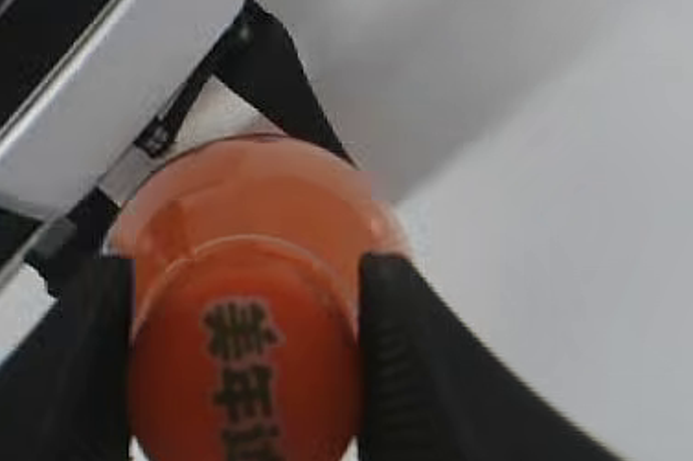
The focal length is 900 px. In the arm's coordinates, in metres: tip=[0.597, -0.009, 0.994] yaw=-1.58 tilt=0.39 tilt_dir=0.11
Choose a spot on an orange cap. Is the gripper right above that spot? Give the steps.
Orange cap: at (245, 326)
Spot straight below the gripper: (248, 326)
Error right in the image ≈ 0.001 m
Error up in the image ≈ 0.003 m
Image right, in the arm's axes = (cos(yaw), sin(yaw)) = (cos(-1.58), sin(-1.58)) = (-0.009, -1.000)
Image up, in the arm's axes = (-sin(yaw), cos(yaw)) = (1.000, -0.009)
Move = error right × image right + error up × image up = 0.001 × (-0.009, -1.000) + 0.003 × (1.000, -0.009) = (0.003, -0.001) m
Target = tip + move = (0.597, -0.009) + (0.003, -0.001) = (0.600, -0.010) m
Length of the move = √(0.003² + (-0.001)²) = 0.003 m
Lined up (within 0.02 m)? 0.003 < 0.02, so yes
